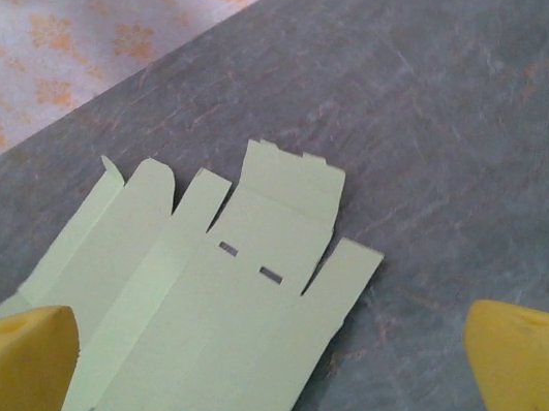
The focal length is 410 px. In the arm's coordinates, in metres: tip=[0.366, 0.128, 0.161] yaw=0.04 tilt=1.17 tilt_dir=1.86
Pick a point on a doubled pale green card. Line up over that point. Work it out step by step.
Doubled pale green card: at (203, 321)
Spot straight below the gripper: (423, 398)
Error right in the picture ≈ -0.136 m
Error up in the picture ≈ 0.055 m
Picture right, in the arm's axes = (cos(yaw), sin(yaw)) = (cos(0.04), sin(0.04)) = (0.999, 0.040)
Picture up, in the arm's axes = (-sin(yaw), cos(yaw)) = (-0.040, 0.999)
Move = error right * picture right + error up * picture up = -0.136 * (0.999, 0.040) + 0.055 * (-0.040, 0.999) = (-0.138, 0.050) m
Target = tip + move = (0.366, 0.128) + (-0.138, 0.050) = (0.228, 0.178) m
Length of the move = sqrt((-0.138)^2 + 0.050^2) = 0.147 m
Lined up already (within 0.02 m)? 0.147 >= 0.02, so no
